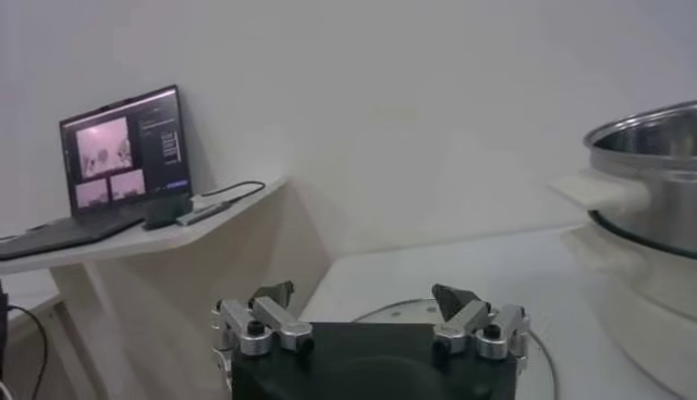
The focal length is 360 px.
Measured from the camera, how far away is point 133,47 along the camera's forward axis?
2.648ft

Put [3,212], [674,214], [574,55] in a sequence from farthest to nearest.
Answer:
1. [3,212]
2. [574,55]
3. [674,214]

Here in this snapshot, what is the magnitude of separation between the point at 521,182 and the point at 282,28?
54.9 cm

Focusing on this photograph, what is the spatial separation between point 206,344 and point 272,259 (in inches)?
14.10

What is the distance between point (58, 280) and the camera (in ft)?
2.484

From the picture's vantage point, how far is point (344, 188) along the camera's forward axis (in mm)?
760

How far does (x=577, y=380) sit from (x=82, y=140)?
3.515ft

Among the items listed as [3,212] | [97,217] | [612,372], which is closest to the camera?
[612,372]

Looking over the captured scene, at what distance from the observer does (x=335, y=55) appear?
2.283 feet

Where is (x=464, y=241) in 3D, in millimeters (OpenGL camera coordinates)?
(224, -79, -702)

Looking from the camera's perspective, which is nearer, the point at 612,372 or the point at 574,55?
the point at 612,372

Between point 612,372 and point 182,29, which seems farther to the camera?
point 182,29

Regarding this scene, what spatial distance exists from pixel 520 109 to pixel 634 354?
0.431 metres

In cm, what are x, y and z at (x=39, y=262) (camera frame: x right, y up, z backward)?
(-48.3, -9.5, -55.1)

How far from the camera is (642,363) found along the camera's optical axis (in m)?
0.331

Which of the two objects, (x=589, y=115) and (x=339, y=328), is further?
(x=589, y=115)

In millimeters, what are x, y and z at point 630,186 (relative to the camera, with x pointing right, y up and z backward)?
(217, 12, -275)

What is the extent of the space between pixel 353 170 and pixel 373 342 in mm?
605

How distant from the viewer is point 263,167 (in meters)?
0.798

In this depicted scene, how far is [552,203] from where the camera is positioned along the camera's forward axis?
659mm

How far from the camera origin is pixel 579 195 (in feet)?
0.974

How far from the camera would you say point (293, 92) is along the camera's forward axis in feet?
2.416

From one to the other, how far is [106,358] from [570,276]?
3.234 feet
